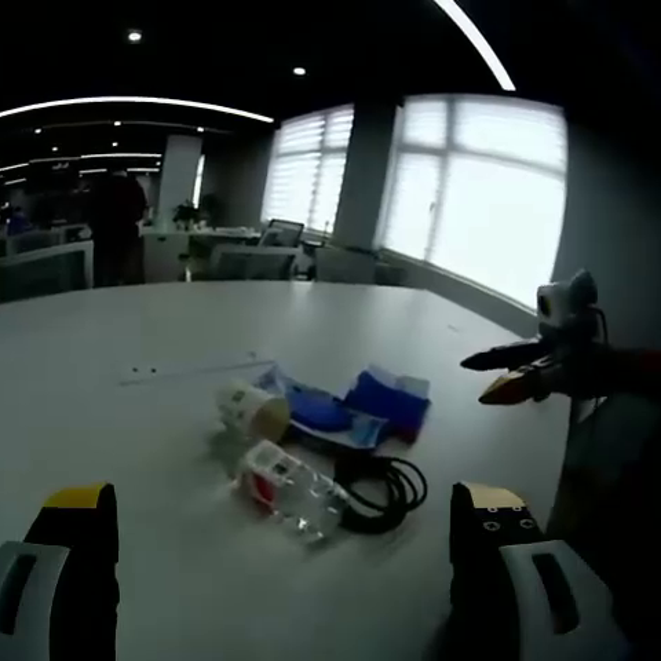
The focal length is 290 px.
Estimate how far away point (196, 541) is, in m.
0.224
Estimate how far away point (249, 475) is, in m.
0.285
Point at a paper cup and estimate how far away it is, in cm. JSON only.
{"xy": [251, 412], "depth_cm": 34.5}
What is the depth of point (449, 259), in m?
2.182
